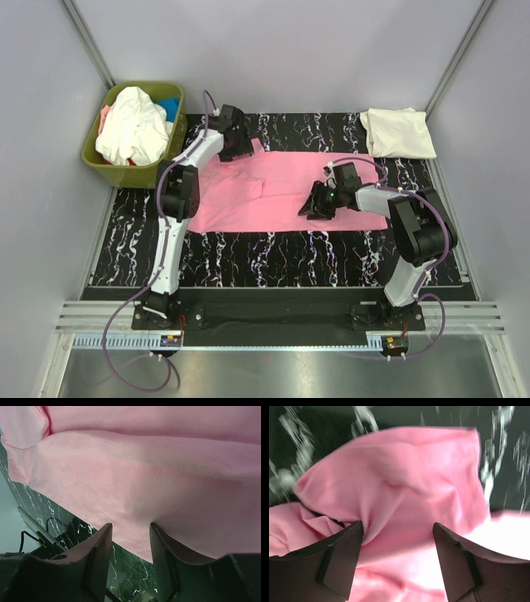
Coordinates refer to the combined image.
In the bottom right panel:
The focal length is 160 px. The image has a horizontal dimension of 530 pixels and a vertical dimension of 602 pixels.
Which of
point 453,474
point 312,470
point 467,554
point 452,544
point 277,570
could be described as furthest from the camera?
point 453,474

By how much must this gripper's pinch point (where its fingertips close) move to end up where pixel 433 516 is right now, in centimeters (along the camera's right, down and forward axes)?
(3.4, -0.8, 0.5)

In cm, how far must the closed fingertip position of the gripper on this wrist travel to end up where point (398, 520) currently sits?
0.5

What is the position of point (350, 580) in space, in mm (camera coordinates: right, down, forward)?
(-36, 54, 115)

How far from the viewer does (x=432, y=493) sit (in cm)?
14.3

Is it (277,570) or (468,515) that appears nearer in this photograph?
(277,570)

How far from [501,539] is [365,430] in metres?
0.205

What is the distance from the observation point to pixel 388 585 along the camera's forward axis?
0.178 meters

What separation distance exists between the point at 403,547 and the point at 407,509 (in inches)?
1.47

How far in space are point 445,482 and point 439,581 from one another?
0.130 meters

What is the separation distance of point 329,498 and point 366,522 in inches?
1.45

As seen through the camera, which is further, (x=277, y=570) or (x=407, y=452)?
(x=407, y=452)

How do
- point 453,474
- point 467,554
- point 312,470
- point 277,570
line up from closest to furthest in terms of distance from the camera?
point 277,570 → point 467,554 → point 312,470 → point 453,474

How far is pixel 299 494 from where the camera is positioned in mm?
126

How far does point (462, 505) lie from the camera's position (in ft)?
0.519

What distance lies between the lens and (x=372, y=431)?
128 mm

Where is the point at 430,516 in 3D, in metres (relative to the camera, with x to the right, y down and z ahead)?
(0.029, 0.011, 0.153)

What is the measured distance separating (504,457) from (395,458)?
0.123 metres

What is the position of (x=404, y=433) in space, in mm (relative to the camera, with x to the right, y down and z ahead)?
(4, -59, 128)

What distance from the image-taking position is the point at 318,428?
0.119 meters

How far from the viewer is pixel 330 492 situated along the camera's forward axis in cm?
12.8

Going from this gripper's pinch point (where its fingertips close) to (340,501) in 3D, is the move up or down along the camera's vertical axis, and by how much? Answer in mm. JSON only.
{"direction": "up", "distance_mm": 23}

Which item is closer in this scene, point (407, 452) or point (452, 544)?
point (452, 544)

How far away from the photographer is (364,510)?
0.138m

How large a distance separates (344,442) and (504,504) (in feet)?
0.610

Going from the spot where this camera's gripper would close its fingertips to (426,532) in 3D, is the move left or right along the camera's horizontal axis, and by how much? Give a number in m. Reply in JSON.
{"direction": "right", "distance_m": 0.028}

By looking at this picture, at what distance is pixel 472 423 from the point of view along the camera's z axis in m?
0.147
